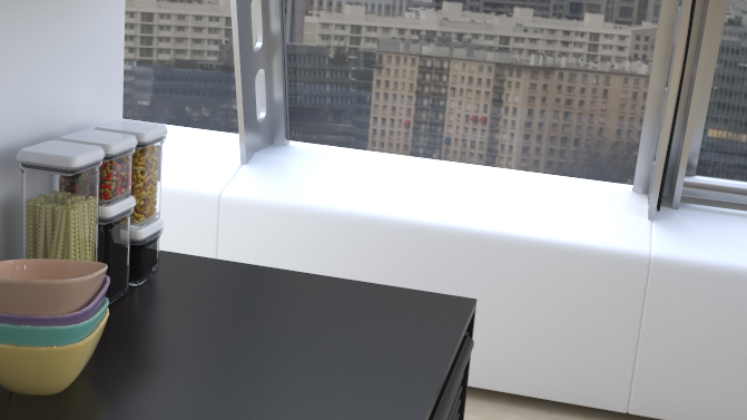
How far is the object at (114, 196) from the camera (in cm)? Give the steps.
Endpoints: (112, 121), (112, 302)
Real size ≈ 34.5 cm
Size in the image = 302 − 121 = 181 px
Focal length ≈ 990 px
Distance from the camera = focal length × real size ÷ size in the image = 990 × 34.5 ÷ 181 = 188.7 cm
